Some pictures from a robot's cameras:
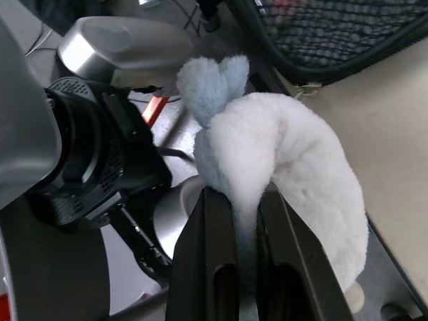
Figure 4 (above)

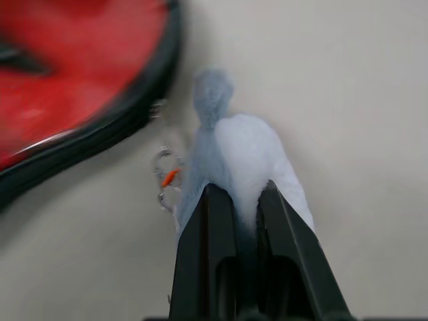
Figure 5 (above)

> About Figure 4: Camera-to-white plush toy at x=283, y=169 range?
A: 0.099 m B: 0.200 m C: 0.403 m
A: 0.099 m
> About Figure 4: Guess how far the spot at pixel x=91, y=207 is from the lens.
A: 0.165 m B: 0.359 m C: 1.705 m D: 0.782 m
A: 0.165 m
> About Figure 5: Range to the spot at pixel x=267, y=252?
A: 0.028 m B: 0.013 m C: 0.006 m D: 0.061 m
D: 0.061 m
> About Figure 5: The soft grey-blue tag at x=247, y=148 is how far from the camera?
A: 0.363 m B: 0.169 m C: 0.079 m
C: 0.079 m
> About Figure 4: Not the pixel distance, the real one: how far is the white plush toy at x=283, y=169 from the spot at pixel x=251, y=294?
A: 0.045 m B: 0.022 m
A: 0.045 m
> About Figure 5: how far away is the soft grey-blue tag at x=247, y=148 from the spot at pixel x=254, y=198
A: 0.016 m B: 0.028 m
A: 0.016 m
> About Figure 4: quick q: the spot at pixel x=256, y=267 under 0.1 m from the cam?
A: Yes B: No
A: Yes
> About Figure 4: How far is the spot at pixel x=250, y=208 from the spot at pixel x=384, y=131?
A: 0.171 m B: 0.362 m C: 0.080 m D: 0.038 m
A: 0.171 m
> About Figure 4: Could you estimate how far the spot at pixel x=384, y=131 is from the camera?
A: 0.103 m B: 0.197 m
B: 0.197 m
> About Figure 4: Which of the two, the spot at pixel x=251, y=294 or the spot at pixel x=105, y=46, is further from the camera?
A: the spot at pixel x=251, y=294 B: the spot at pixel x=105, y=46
B: the spot at pixel x=105, y=46
